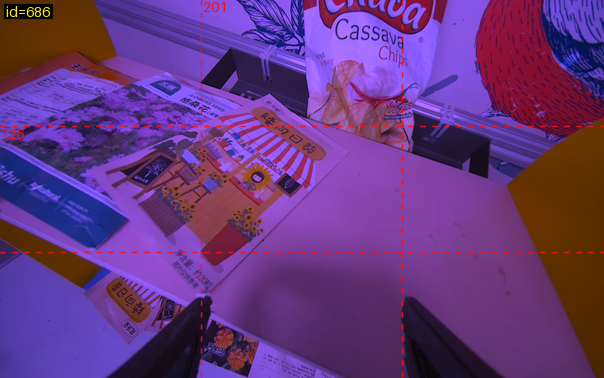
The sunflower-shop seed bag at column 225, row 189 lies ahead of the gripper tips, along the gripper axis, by 8cm.
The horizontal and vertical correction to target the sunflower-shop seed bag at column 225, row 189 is 6cm to the left and 2cm up.
